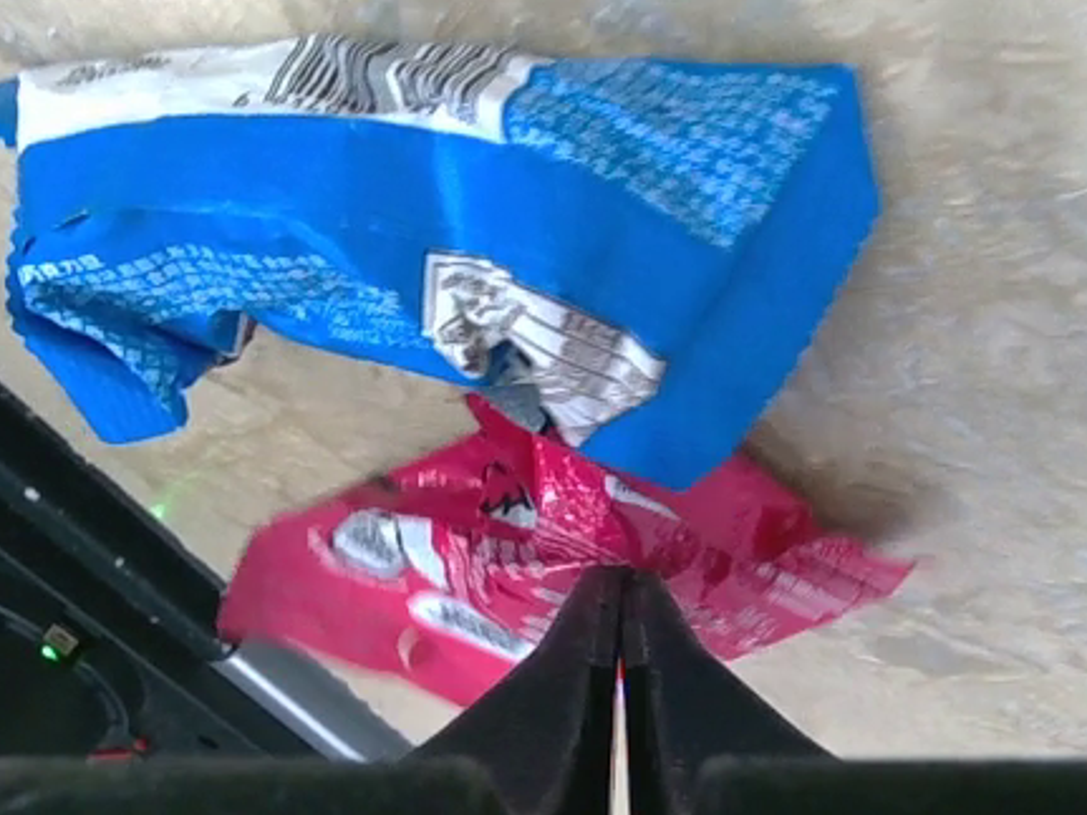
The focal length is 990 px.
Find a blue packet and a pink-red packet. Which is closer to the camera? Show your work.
Blue packet: at (614, 246), depth ≈ 10.7 cm
Pink-red packet: at (435, 568), depth ≈ 16.3 cm
Depths: 10.7 < 16.3
Closer: blue packet
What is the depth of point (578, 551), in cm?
15.4
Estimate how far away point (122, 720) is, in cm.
26.5
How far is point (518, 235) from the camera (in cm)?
10.7
